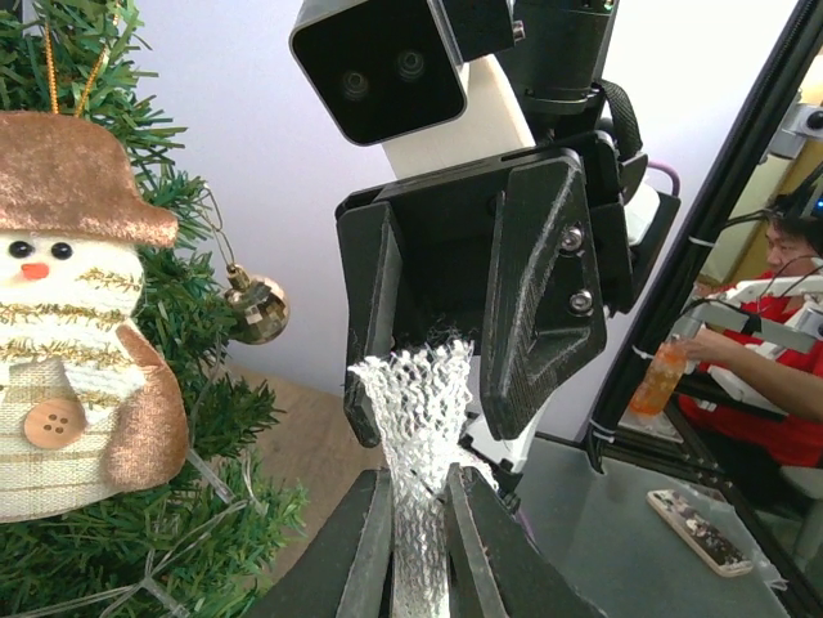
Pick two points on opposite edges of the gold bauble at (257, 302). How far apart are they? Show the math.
True size: about 3.7 cm
Edges: (257, 276), (257, 344)
Size in the image = 344 - 276 = 68 px
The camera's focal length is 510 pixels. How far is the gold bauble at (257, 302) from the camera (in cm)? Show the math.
Depth = focal length * true size / size in the image = 510 * 3.7 / 68 = 27.8 cm
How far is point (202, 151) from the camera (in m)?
0.753
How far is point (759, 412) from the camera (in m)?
1.287
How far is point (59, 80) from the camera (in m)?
0.146
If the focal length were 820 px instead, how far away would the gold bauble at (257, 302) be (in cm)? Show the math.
Depth = focal length * true size / size in the image = 820 * 3.7 / 68 = 44.6 cm
